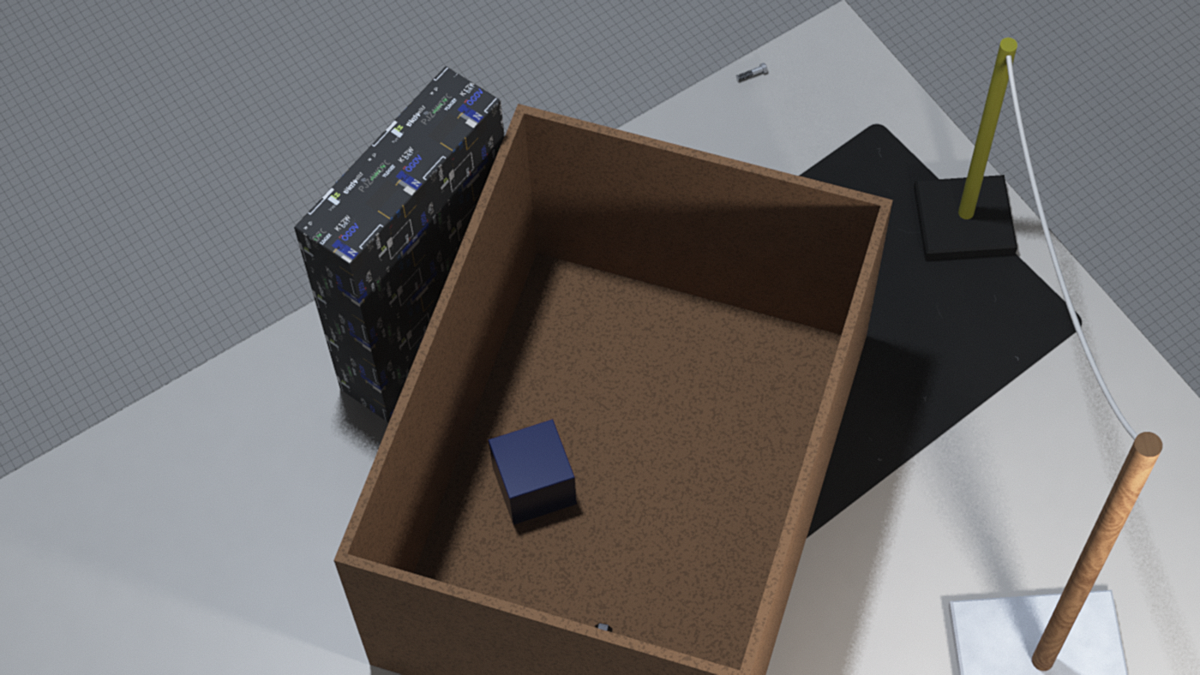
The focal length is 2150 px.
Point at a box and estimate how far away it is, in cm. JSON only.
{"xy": [398, 234], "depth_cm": 159.7}
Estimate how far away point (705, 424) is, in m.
1.781
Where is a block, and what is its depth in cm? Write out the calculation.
Pixel: (533, 471)
Opposite edges: (519, 430), (547, 513)
Apparent size = √((547 − 519)² + (513 − 430)²) = 88 px
Physical size ≈ 7.2 cm
Depth = focal length × physical size ÷ apparent size = 2150 × 7.2 ÷ 88 = 175.9 cm
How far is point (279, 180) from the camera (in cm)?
283.9
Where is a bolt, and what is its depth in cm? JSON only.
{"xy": [753, 72], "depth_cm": 194.1}
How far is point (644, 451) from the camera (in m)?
1.771
